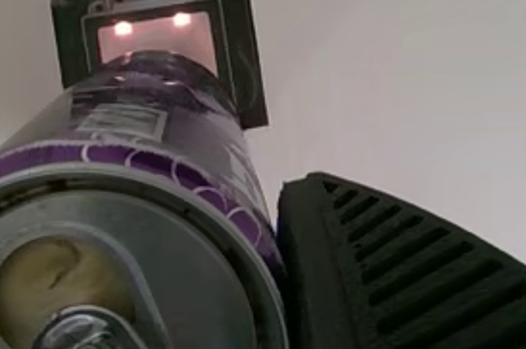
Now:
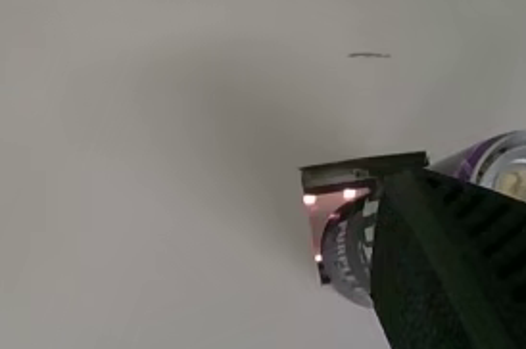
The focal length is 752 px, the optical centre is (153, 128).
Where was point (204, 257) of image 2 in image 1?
out of view
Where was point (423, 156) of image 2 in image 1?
out of view
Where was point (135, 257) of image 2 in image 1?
out of view
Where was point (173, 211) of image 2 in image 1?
out of view
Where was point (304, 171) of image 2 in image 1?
out of view
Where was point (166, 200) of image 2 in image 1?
out of view
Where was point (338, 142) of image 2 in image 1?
out of view
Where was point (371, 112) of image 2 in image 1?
out of view
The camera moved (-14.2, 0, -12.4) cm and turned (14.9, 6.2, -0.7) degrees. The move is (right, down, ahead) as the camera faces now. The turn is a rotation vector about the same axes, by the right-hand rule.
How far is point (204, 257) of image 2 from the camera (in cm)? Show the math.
Same point in image 1: out of view, so can't triangulate
Depth: about 37.5 cm
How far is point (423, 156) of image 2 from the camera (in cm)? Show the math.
Same point in image 1: out of view, so can't triangulate
Depth: about 39.8 cm
